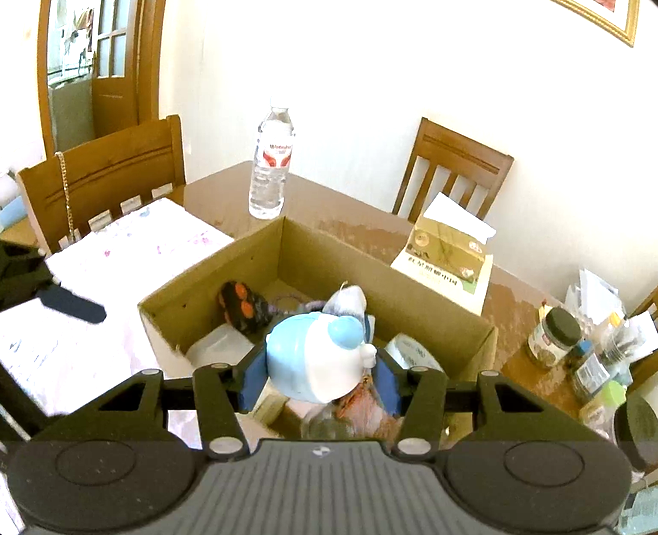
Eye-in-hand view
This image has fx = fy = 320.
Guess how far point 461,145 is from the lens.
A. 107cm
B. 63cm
A
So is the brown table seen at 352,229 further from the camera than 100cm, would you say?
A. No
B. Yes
A
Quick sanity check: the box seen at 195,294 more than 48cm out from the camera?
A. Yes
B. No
B
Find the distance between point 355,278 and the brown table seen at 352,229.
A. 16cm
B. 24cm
B
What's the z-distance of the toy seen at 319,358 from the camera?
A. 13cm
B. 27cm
A
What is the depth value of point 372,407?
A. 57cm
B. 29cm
B
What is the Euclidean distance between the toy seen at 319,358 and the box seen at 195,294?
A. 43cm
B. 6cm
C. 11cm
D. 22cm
D
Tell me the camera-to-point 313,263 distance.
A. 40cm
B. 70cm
A
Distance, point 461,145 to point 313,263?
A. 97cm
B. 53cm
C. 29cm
A
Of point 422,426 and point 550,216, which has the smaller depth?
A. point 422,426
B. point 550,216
A
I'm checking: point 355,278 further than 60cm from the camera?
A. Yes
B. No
B
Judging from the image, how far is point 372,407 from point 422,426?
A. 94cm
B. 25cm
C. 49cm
B
